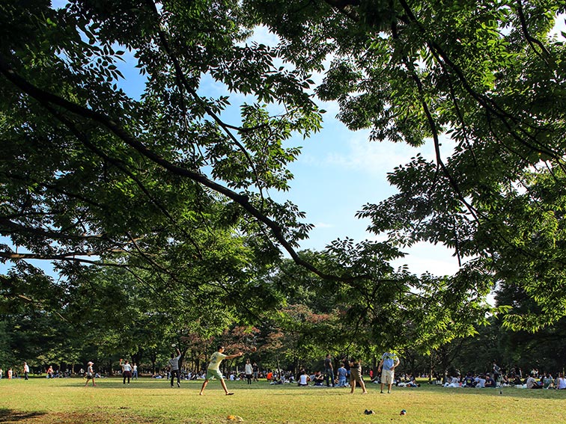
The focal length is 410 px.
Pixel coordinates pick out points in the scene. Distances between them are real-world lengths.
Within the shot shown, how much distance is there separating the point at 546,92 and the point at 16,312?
13.0 meters

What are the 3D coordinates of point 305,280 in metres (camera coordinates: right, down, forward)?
(0.41, 1.27, 7.70)

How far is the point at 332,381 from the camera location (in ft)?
75.4

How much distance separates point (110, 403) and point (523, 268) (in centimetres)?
1165

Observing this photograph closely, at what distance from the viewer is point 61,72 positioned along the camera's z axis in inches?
216

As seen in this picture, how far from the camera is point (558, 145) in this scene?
18.2 feet

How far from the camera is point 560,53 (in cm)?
478

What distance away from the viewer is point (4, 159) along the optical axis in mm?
6273

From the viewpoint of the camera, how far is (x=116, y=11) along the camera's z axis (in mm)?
5621

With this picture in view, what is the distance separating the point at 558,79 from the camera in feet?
15.6

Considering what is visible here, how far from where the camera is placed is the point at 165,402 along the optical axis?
12.3 meters

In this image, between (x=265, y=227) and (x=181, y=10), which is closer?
(x=181, y=10)

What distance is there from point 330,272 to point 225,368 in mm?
57600

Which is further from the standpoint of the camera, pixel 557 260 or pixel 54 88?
pixel 557 260

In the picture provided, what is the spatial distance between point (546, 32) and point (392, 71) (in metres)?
3.13

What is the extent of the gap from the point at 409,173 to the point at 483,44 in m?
2.45

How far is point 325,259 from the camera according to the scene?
302 inches

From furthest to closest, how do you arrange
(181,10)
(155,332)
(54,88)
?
(155,332) > (181,10) > (54,88)

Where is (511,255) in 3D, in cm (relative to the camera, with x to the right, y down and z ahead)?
(357, 68, 643)

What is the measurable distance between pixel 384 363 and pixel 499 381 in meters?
12.2

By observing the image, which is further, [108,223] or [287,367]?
[287,367]

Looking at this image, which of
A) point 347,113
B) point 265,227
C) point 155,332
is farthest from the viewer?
point 155,332

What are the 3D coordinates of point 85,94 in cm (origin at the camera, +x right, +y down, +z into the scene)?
(-269, -160, 562)
